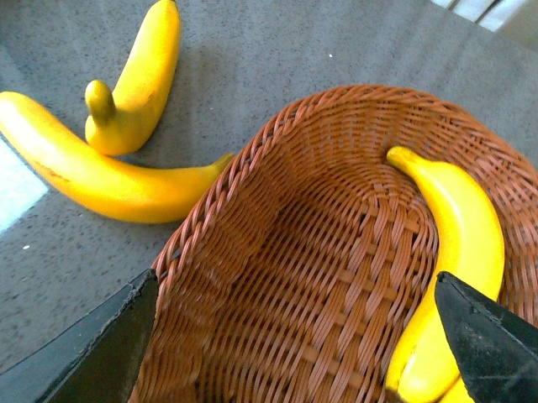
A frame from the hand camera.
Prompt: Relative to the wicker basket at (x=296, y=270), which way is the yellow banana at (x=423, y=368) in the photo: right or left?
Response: right

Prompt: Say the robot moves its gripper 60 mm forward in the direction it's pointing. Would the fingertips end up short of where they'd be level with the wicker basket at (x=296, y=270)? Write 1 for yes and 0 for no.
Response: 1

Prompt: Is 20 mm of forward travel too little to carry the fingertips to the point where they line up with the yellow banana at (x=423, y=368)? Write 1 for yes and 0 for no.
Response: 1

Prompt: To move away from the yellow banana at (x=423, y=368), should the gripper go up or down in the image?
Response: up

